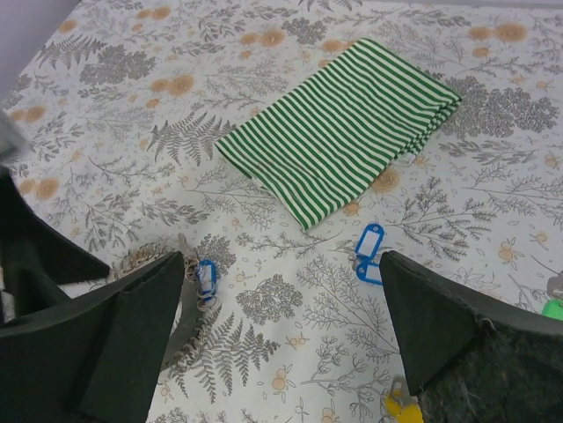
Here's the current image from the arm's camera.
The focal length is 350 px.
What's the distance from the claw tips to the cloth seen at [315, 149] (centimetres)? Return JSON. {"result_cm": 32.4}
How far must I translate sideways so my jaws align with the green tag (centimetres)? Return JSON. Positive means left. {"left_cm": -26.0}
Please tell me the depth of the green tag as seen from the camera. Answer in centimetres. Return JSON. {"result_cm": 33.2}
